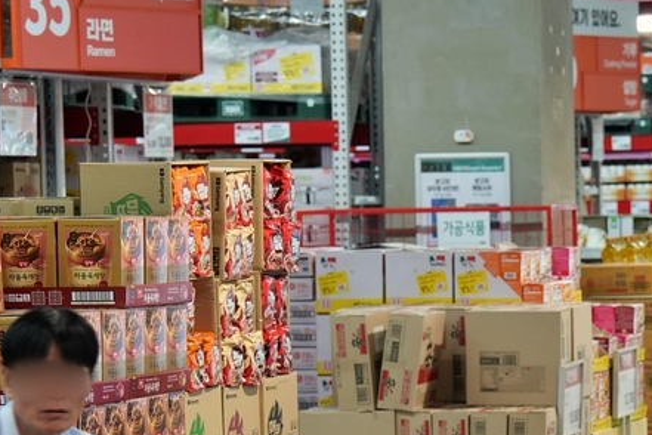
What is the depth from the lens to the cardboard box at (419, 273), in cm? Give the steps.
Edges: (384, 275), (453, 275)
Real span across the line of sight ≈ 35.7 cm
Apparent span = 453 - 384 = 69 px
Focal length ≈ 2070 px
Depth = focal length · real span / apparent span = 2070 · 35.7 / 69 = 1071.0 cm
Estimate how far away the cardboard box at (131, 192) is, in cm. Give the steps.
Edges: (80, 189), (171, 188)
Real span across the line of sight ≈ 28.5 cm
Apparent span = √((171 - 80)² + (189 - 188)²) = 91 px
Depth = focal length · real span / apparent span = 2070 · 28.5 / 91 = 648.3 cm
